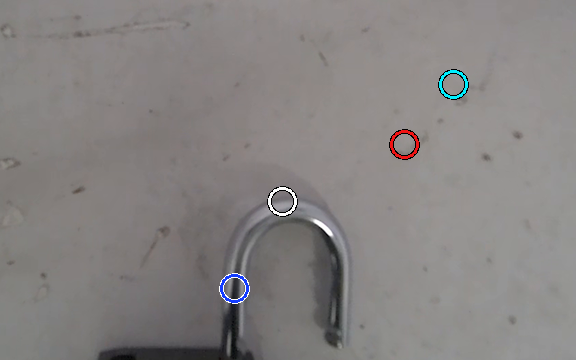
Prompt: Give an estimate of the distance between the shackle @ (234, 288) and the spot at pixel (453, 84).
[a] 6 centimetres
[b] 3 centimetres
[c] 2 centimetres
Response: a

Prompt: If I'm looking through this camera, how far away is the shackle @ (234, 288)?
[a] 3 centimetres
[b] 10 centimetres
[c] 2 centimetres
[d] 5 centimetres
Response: b

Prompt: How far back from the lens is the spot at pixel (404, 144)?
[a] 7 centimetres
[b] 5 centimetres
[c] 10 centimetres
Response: c

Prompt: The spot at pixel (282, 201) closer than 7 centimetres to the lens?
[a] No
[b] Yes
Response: a

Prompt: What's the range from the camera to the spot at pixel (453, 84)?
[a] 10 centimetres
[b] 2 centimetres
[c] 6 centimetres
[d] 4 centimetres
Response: a

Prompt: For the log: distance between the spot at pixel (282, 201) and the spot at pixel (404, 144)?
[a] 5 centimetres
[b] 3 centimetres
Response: b

